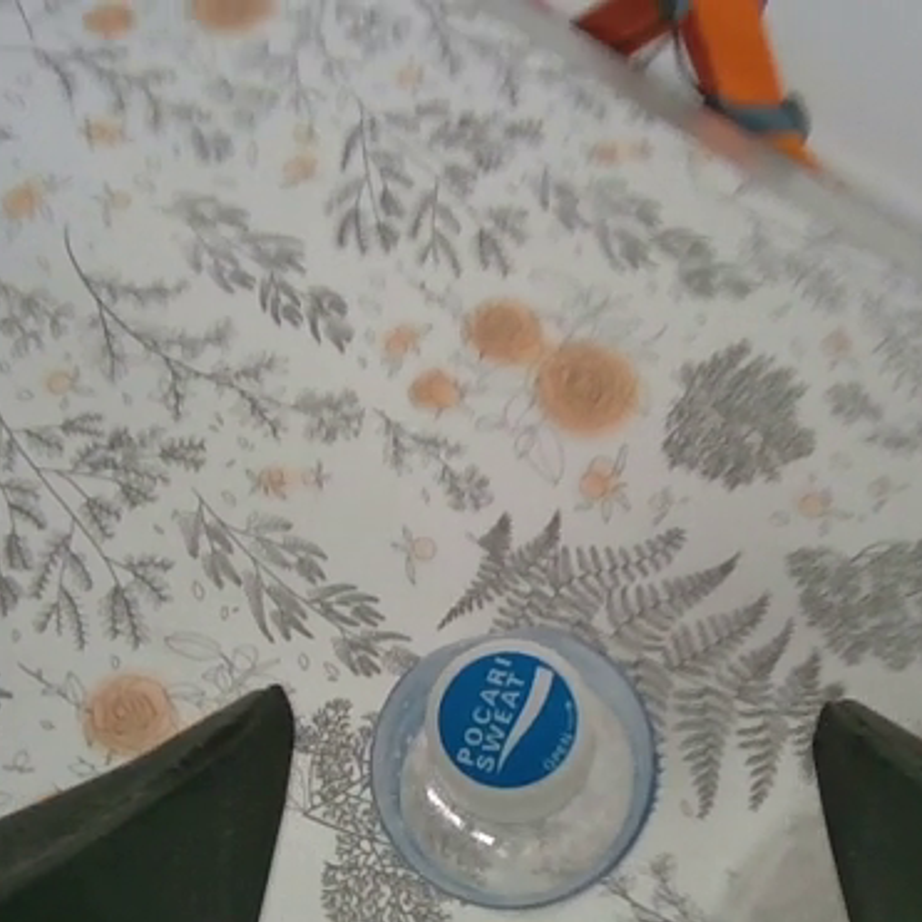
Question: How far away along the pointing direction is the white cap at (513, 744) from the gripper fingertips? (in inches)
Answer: I'd say 0.4 in.

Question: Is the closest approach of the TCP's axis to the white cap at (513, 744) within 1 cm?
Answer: No

